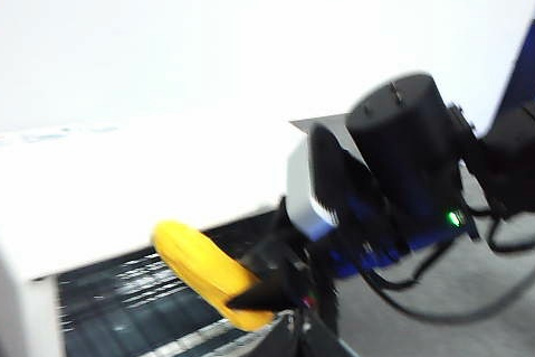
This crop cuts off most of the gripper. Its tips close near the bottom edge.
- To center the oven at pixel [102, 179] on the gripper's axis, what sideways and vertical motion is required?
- left 0.175 meters; down 0.050 meters
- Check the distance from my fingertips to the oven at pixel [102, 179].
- 0.379 meters
